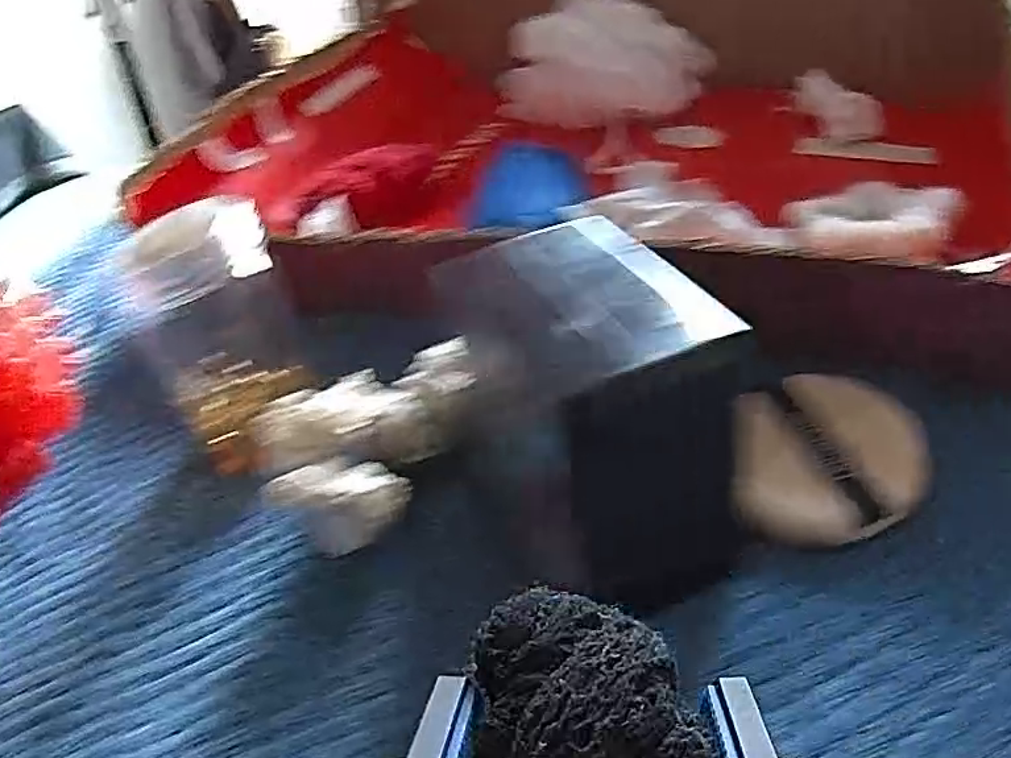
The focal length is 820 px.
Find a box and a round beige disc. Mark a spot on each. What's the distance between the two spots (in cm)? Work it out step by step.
Box: at (609, 371), depth ≈ 14.2 cm
Round beige disc: at (837, 460), depth ≈ 19.5 cm
Difference across the image ≈ 6.0 cm
Depth difference = 19.5 − 14.2 = 5.3 cm
Total distance = √(difference across the image² + depth difference²) = √(6.0² + 5.3²) = 8.0 cm
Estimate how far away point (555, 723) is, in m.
0.099
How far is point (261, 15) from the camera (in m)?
1.528
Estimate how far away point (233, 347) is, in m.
0.216
